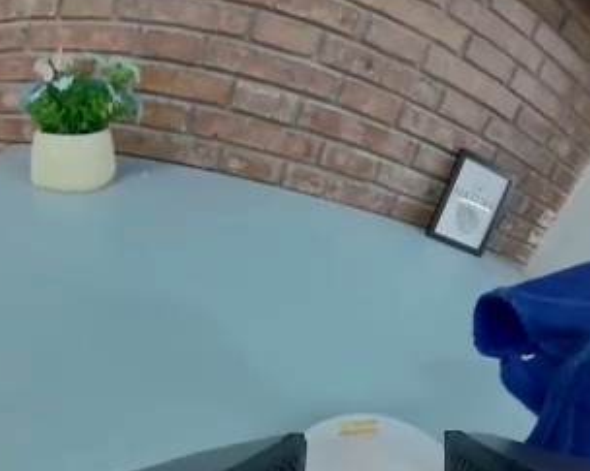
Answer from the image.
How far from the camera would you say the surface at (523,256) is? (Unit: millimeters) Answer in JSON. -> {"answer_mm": 674}
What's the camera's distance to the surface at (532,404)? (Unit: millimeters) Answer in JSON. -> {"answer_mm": 87}
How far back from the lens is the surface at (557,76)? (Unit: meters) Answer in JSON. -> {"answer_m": 0.461}
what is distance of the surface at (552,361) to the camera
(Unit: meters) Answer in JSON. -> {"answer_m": 0.083}
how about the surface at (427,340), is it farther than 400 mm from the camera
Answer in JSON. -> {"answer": false}
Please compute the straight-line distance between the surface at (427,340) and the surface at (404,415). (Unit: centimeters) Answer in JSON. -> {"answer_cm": 12.1}
